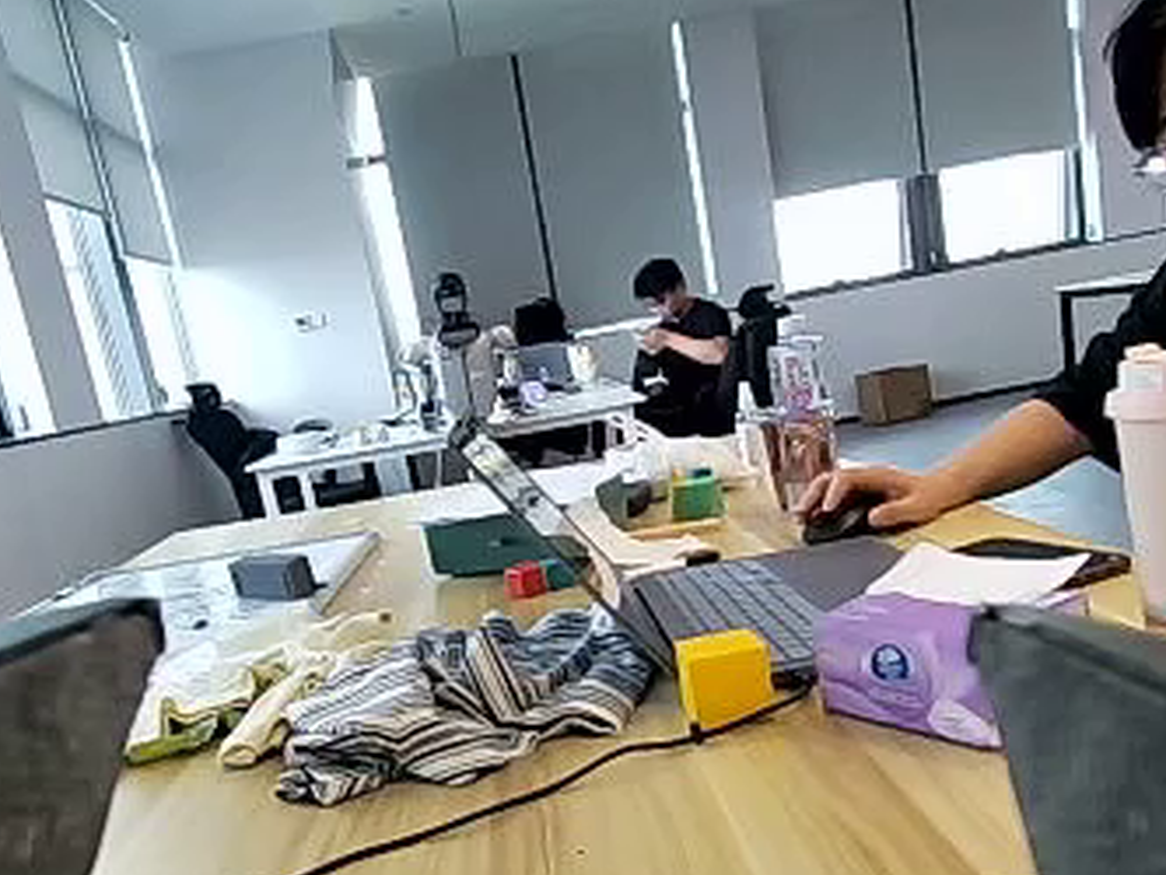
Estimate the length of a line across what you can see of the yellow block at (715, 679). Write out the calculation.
Real span ~ 5.7 cm
Opposite edges: (679, 685), (769, 671)
Span in pixels = sqrt((769 - 679)**2 + (685 - 671)**2) = 91 px
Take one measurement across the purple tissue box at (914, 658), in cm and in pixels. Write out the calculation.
Real span ~ 7.2 cm
Opposite edges: (903, 724), (924, 600)
Span in pixels = sqrt((924 - 903)**2 + (724 - 600)**2) = 126 px
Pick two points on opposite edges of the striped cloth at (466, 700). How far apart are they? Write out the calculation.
Real span ~ 25.0 cm
Opposite edges: (285, 751), (639, 653)
Span in pixels = sqrt((639 - 285)**2 + (751 - 653)**2) = 367 px
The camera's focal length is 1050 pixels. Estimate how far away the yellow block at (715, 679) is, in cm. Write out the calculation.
Distance from the camera = focal length * real span / span in pixels = 1050 * 5.7 / 91 = 65.8 cm
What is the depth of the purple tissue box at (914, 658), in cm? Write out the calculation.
Distance from the camera = focal length * real span / span in pixels = 1050 * 7.2 / 126 = 60.0 cm
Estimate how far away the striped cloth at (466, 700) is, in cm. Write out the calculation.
Distance from the camera = focal length * real span / span in pixels = 1050 * 25.0 / 367 = 71.5 cm
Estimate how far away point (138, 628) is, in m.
0.091
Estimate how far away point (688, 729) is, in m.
0.649
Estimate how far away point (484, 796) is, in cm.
60.8
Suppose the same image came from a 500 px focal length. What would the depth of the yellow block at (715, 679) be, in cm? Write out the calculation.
Distance from the camera = focal length * real span / span in pixels = 500 * 5.7 / 91 = 31.3 cm
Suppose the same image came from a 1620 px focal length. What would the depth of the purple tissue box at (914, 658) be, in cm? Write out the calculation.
Distance from the camera = focal length * real span / span in pixels = 1620 * 7.2 / 126 = 92.6 cm
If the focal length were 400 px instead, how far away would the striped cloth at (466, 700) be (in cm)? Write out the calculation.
Distance from the camera = focal length * real span / span in pixels = 400 * 25.0 / 367 = 27.2 cm
